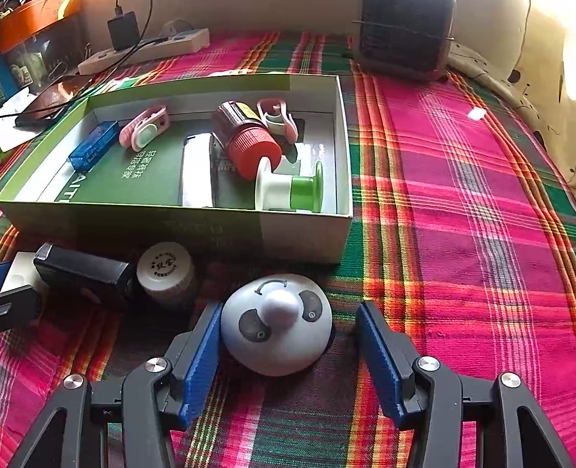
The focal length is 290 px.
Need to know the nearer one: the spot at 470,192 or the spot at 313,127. the spot at 470,192
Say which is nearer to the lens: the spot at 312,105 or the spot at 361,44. the spot at 312,105
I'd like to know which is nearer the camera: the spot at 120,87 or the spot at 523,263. the spot at 523,263
